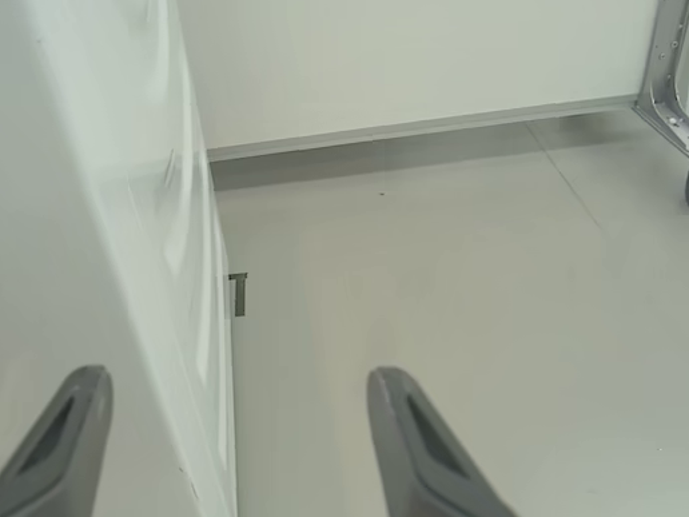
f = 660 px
In terms of depth, which comes first from the camera: pixel (x=358, y=179) or the washer at (x=2, y=181)?
Answer: The washer at (x=2, y=181), by the look of it.
In terms of depth, which comes first from the camera: pixel (x=574, y=426) or pixel (x=605, y=218)?
Answer: Pixel (x=574, y=426), by the look of it.
In terms of depth, which comes first from the camera: pixel (x=425, y=15) or pixel (x=110, y=155)?
Answer: Pixel (x=110, y=155), by the look of it.
In terms of depth, which comes first from the camera: pixel (x=668, y=46) or pixel (x=78, y=281)?
Answer: Pixel (x=78, y=281), by the look of it.
Using depth, how far is pixel (x=110, y=155) from the washer at (x=2, y=181)?
Answer: roughly 4.5 cm
What's the distance between pixel (x=605, y=218) and pixel (x=668, y=46)?
Answer: 20.8 cm or so.
Find the real distance, not the image one, between pixel (x=574, y=426) and pixel (x=425, y=15).
Answer: It's about 46.3 cm.
